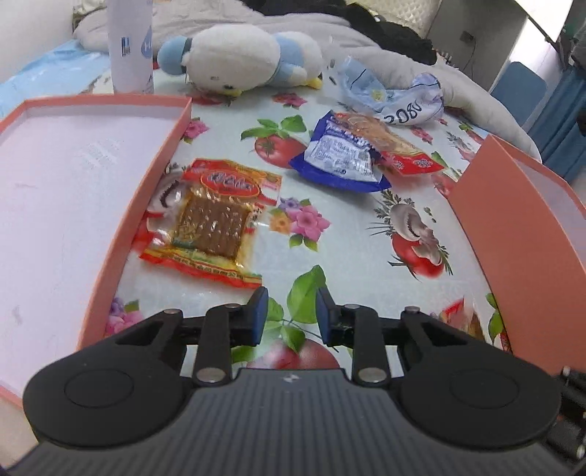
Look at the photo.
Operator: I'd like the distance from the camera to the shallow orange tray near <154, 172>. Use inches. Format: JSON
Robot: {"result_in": 8.3}
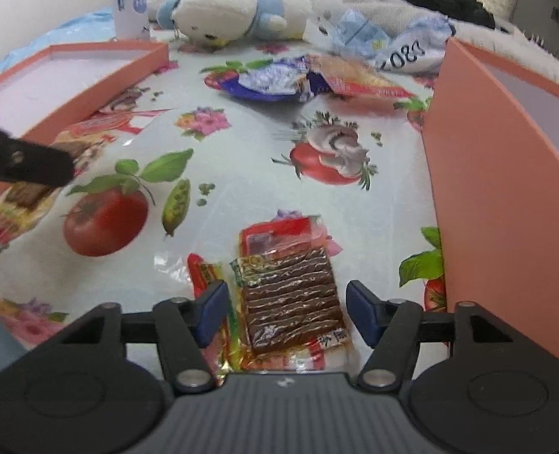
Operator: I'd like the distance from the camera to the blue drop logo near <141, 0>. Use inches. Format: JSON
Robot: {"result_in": 14.2}
